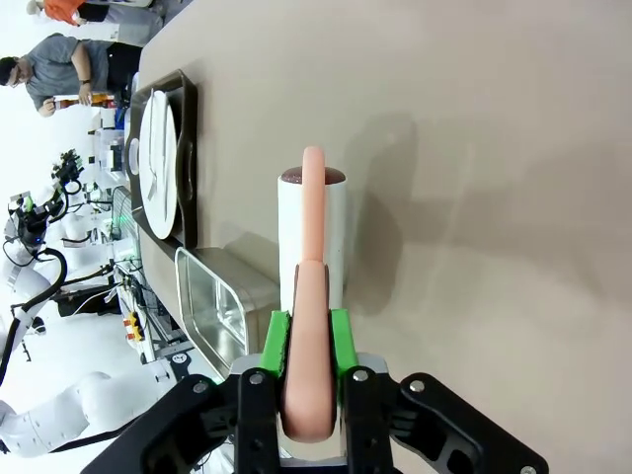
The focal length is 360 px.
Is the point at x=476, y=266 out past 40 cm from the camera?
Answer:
No
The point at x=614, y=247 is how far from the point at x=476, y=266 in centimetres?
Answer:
Approximately 7.9 cm
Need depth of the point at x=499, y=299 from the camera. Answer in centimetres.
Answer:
Approximately 17.7 cm
